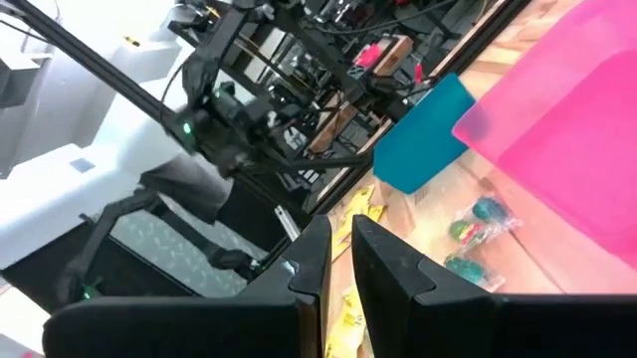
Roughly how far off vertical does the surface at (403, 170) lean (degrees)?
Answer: 1°
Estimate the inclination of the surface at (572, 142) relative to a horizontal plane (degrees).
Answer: 0°
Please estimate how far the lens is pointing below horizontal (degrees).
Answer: 12°
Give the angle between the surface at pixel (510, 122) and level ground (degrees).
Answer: 88°
